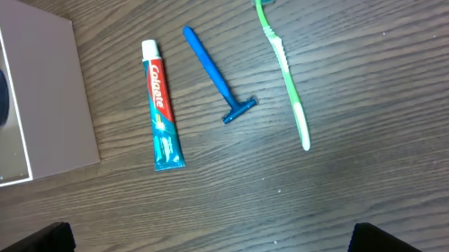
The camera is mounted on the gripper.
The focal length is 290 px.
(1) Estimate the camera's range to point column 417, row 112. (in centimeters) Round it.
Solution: 28 cm, roughly.
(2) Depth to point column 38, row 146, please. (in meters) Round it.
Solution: 0.28 m from the camera.
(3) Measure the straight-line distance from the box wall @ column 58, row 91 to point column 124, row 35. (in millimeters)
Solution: Approximately 102 mm.
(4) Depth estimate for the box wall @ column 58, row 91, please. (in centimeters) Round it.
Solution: 32 cm from the camera.
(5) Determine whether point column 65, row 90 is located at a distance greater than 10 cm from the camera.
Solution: yep
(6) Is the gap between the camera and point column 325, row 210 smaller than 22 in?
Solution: yep
